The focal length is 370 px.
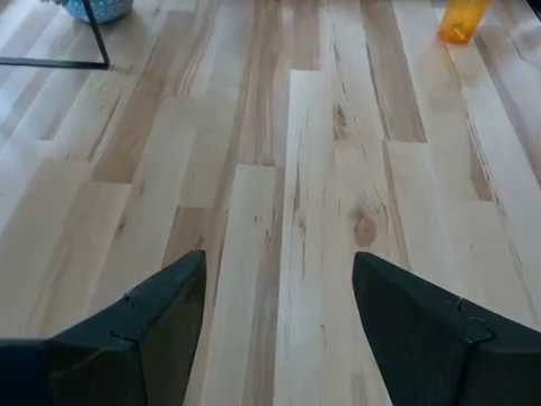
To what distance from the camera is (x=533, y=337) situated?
0.203ft

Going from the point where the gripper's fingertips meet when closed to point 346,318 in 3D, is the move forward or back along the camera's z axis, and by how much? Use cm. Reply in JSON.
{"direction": "forward", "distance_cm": 14.9}

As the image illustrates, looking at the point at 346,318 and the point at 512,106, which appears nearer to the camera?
the point at 346,318

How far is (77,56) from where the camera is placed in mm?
418

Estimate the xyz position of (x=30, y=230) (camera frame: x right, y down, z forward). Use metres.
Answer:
(-0.196, 0.023, 0.287)

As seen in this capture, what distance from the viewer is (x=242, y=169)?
1.082ft

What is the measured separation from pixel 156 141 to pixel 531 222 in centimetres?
33.6

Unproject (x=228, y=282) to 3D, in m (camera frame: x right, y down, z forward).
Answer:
(-0.032, 0.059, 0.270)

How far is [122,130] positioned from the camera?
1.160 ft

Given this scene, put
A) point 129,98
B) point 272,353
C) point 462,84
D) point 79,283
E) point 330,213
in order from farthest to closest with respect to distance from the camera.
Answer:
point 462,84, point 129,98, point 330,213, point 79,283, point 272,353

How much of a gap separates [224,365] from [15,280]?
0.563 feet

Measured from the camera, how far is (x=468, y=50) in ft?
1.467

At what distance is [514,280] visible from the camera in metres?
0.280

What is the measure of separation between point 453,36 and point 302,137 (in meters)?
0.255

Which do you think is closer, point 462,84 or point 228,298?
point 228,298

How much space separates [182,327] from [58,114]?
1.199 ft

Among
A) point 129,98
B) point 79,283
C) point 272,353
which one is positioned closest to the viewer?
point 272,353

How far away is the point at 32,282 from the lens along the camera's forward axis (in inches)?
10.36

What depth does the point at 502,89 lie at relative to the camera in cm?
40.6

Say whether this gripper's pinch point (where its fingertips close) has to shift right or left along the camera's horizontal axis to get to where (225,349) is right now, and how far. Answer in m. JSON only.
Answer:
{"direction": "left", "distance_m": 0.035}

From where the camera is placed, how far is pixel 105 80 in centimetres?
39.6

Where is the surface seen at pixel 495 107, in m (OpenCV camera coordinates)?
(0.234, -0.099, 0.389)

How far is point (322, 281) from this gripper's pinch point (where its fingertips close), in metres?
0.171

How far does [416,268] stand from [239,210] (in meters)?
0.146

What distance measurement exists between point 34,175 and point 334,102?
298 mm

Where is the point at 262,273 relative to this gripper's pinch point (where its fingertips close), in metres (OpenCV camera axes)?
(-0.012, 0.033, 0.165)

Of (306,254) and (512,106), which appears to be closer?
(306,254)
